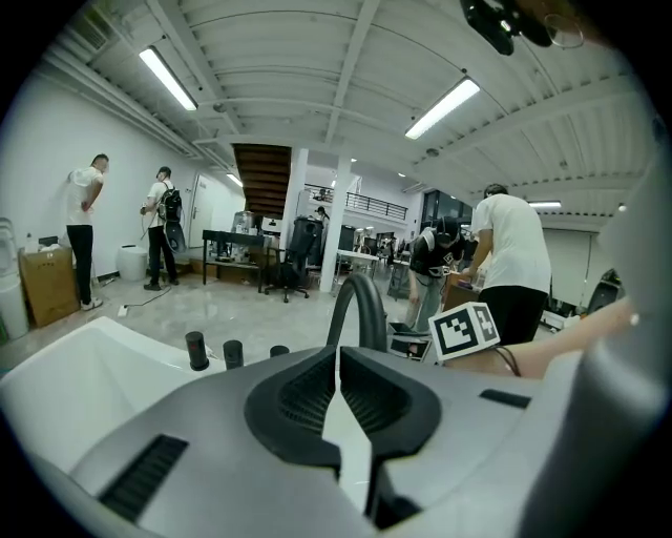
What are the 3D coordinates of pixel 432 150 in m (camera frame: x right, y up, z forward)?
(1.440, 1.764, 1.822)

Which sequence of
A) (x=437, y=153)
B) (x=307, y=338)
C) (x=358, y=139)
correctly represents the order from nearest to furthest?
1. (x=307, y=338)
2. (x=437, y=153)
3. (x=358, y=139)

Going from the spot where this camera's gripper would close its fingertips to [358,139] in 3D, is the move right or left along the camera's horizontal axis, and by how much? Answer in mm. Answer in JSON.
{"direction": "right", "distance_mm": 428}

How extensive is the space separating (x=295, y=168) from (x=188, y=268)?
115.65 inches

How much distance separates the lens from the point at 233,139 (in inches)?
87.76

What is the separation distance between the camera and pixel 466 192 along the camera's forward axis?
10.622ft

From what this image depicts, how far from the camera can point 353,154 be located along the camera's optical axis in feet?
8.702

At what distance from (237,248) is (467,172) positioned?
4974mm

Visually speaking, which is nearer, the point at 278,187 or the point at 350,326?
the point at 350,326

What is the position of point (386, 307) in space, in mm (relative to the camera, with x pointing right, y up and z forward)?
(893, -663, 2633)

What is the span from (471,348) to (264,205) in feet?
16.892

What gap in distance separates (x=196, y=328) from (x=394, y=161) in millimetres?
4130

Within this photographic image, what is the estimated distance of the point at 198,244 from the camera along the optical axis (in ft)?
12.475

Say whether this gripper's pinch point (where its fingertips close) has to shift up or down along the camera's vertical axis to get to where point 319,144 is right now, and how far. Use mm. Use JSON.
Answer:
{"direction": "up", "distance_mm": 2337}

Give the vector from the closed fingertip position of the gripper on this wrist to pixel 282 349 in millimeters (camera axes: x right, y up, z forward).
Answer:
(-126, -128, 217)

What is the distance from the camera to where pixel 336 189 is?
2.689m

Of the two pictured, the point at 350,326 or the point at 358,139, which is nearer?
the point at 350,326

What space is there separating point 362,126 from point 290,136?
1.280 metres

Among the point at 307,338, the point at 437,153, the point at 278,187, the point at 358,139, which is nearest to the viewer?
the point at 307,338

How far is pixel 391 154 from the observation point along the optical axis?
9.088 feet

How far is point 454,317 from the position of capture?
19.6 cm

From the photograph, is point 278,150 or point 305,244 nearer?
point 305,244

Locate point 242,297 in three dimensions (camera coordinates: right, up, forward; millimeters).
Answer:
(-1326, -410, 2055)

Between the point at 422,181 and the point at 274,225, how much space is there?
3.520 metres

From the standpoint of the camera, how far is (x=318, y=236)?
319.0cm

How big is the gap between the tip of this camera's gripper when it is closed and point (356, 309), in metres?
2.353

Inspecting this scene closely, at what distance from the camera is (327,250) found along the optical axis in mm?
2834
